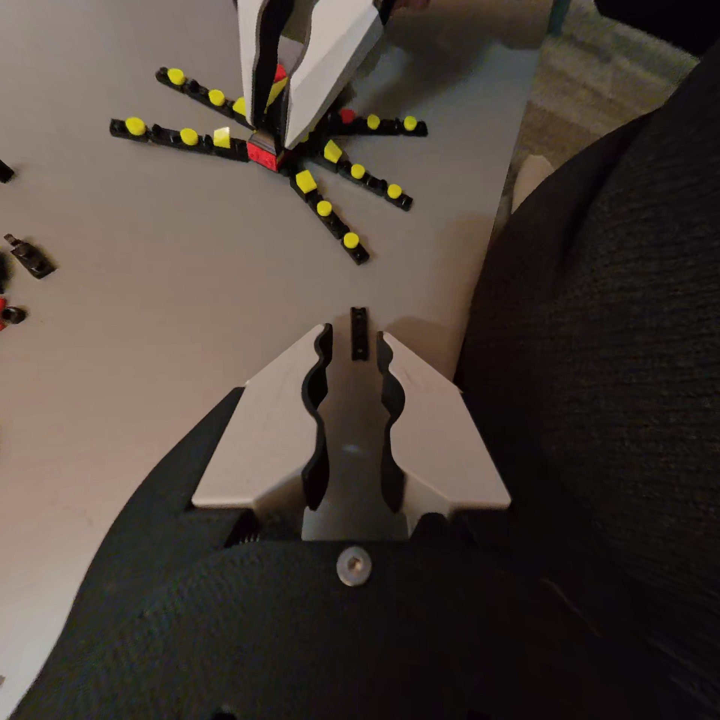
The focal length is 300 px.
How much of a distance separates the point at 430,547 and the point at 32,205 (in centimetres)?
22.5

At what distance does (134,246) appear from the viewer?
15.3 cm

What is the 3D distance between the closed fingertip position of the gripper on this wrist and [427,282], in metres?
0.056

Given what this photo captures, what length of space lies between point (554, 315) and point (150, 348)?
19.2 centimetres

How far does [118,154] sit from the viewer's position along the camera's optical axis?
0.161 meters

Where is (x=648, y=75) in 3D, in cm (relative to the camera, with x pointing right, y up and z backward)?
(138.5, 136.5, -145.2)

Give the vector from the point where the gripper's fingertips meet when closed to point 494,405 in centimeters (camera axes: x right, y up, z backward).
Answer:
(6.8, -3.8, -0.1)

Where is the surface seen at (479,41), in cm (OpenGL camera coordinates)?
(9.0, 23.9, -22.6)

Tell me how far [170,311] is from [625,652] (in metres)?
0.182

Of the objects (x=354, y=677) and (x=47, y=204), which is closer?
(x=354, y=677)

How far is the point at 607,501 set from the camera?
115mm

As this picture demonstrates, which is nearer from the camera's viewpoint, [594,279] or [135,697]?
[135,697]

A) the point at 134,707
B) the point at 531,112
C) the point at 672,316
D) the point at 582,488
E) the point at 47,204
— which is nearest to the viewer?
the point at 134,707

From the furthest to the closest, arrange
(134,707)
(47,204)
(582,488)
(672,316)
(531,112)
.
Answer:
(531,112) → (47,204) → (582,488) → (672,316) → (134,707)

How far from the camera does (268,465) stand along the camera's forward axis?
0.233 feet

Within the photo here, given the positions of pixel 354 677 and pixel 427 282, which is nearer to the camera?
pixel 354 677

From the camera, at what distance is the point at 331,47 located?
125mm

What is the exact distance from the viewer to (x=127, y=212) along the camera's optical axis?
155 millimetres

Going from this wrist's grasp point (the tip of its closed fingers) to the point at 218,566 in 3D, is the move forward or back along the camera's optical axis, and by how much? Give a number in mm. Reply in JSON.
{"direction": "back", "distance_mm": 103}

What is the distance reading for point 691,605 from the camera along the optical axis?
0.324 feet

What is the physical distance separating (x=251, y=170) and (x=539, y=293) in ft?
0.559

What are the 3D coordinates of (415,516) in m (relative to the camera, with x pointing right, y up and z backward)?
(0.014, -0.038, -0.074)

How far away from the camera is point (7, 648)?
114 millimetres

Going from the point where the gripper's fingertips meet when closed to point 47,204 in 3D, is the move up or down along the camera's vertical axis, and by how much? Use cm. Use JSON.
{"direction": "up", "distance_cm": 6.2}

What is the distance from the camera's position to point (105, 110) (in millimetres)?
164

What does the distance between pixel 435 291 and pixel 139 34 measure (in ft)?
0.755

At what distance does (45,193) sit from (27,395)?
3.96 inches
